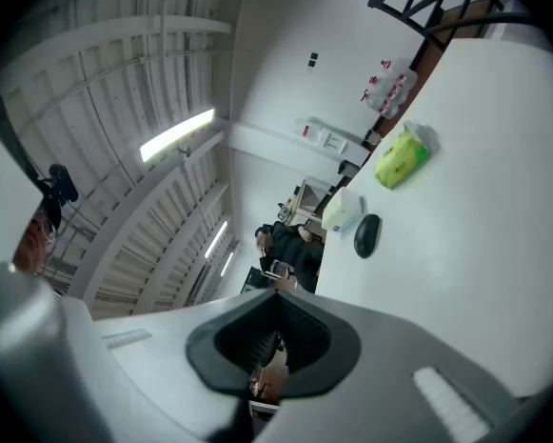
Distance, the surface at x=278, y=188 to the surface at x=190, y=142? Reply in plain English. ~7.1ft
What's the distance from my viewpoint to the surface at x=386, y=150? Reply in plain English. The depth is 0.9ft.
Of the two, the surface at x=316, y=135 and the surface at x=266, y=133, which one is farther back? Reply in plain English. The surface at x=266, y=133 is the farther one.
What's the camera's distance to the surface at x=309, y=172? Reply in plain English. The surface at x=309, y=172 sits about 8.9ft away.
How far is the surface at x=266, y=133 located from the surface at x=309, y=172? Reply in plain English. It's about 3.7ft.
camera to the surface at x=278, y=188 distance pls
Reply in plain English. The camera is 11.5ft from the surface at x=278, y=188.
